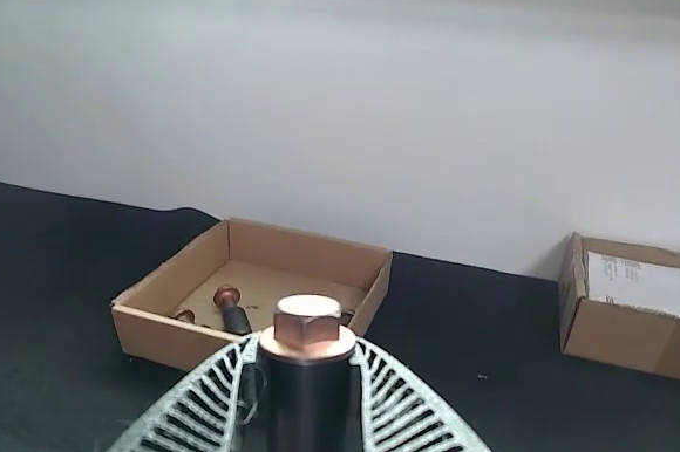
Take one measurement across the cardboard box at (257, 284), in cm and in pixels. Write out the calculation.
Actual size ≈ 22.4 cm
Edge pixels: (112, 314), (390, 258)
Size in the image = √((390 - 112)² + (314 - 258)²) = 284 px
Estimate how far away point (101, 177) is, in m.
0.600
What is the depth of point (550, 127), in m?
0.430
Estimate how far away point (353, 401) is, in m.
0.125
